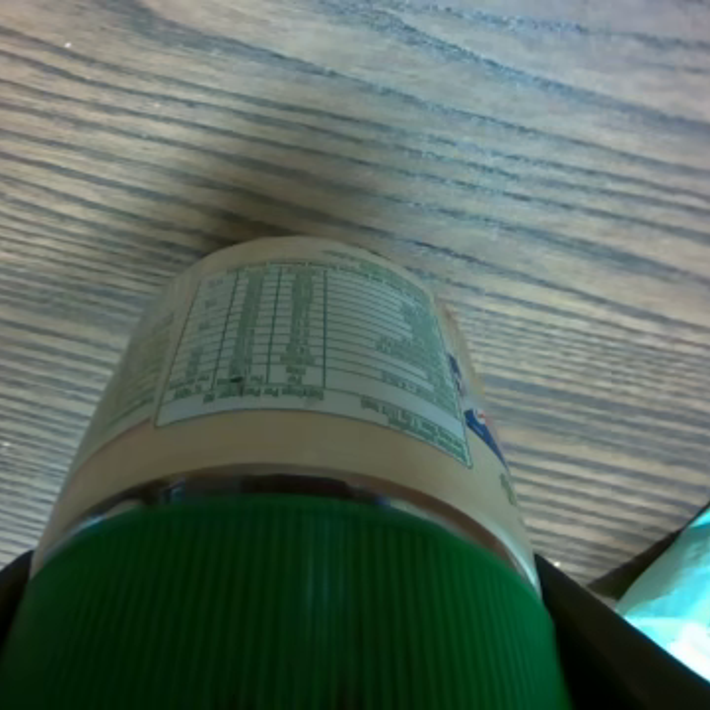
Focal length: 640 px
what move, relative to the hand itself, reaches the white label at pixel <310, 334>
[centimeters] right by 0.3 / up by 3.8 / forward by 0.7
